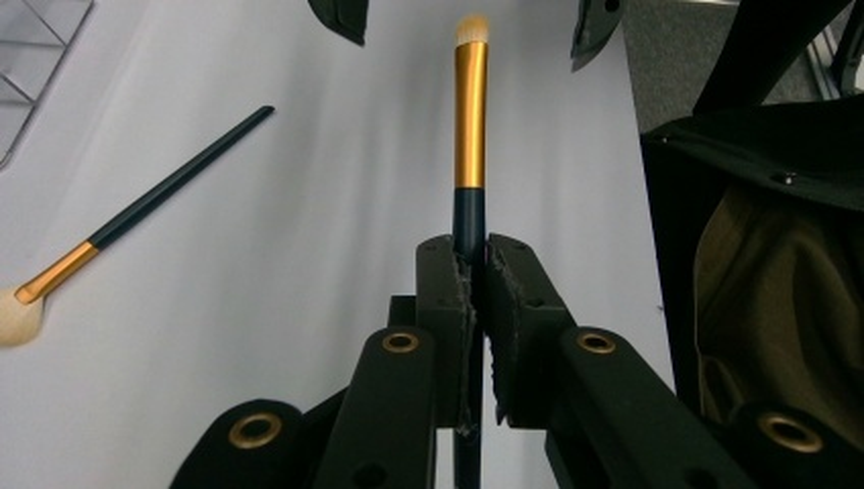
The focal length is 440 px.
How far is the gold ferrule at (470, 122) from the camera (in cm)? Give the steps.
Physical size: about 2.8 cm
Endpoints: (470, 43), (470, 186)
Apparent size = 186 - 43 = 143 px
Depth = focal length * physical size / apparent size = 440 * 2.8 / 143 = 8.6 cm
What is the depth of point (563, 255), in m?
0.21
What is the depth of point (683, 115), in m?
1.09
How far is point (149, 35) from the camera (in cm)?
26.0
